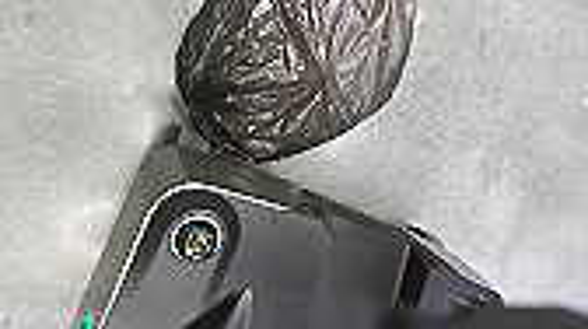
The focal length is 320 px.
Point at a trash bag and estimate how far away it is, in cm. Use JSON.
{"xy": [292, 75], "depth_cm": 42.4}
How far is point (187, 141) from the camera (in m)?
0.487
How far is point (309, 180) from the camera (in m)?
0.700
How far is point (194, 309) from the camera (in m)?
0.353
